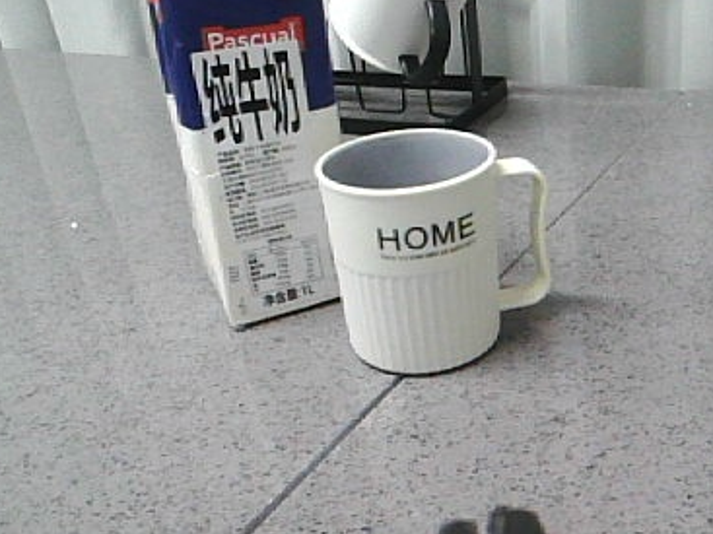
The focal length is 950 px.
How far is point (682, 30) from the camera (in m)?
0.808
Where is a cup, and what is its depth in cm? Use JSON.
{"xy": [412, 195], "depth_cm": 40.4}
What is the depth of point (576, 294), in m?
0.517
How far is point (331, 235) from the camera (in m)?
0.442
